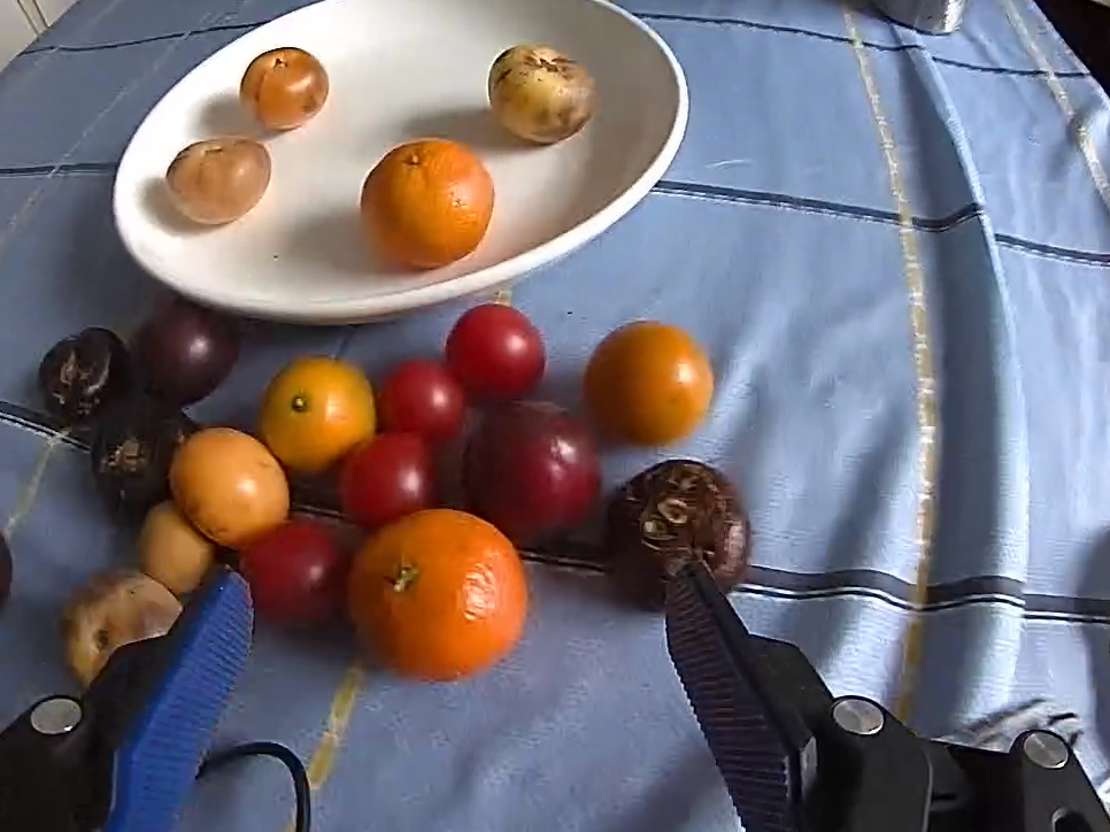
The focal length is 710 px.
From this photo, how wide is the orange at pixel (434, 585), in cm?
4.4 centimetres
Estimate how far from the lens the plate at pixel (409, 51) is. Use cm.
35.8 centimetres
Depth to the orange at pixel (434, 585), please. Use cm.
16.2 centimetres
